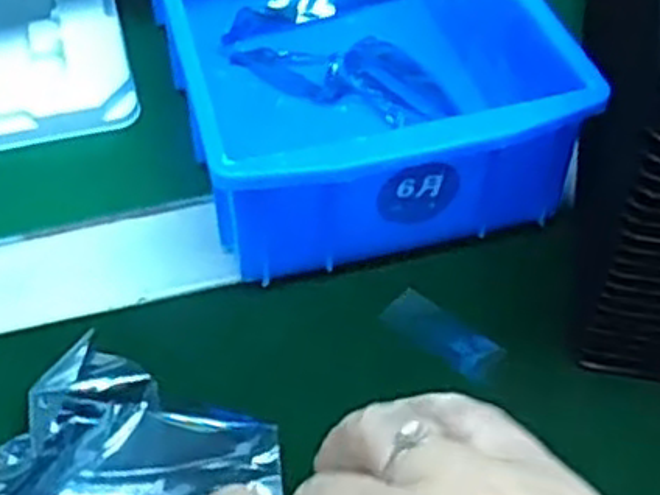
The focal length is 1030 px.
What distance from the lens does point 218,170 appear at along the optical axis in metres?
0.321

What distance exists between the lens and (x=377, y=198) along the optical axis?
352 millimetres

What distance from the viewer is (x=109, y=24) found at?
45.3 centimetres

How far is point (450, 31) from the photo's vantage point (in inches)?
17.68

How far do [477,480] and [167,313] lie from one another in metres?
0.178

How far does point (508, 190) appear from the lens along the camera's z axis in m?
0.368

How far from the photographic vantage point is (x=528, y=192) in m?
0.372

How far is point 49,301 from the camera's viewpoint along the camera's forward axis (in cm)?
36.9

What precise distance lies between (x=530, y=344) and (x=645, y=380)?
0.126ft

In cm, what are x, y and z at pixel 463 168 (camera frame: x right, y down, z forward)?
(4.5, -2.7, 35.4)

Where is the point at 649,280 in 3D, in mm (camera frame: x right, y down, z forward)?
(95, 10, 316)

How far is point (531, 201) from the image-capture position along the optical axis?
0.375 m

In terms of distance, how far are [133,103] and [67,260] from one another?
8.4 centimetres

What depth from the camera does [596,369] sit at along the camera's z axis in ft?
1.141

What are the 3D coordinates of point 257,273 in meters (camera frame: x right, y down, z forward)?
(-0.026, 0.009, 0.361)

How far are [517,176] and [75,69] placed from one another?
193mm
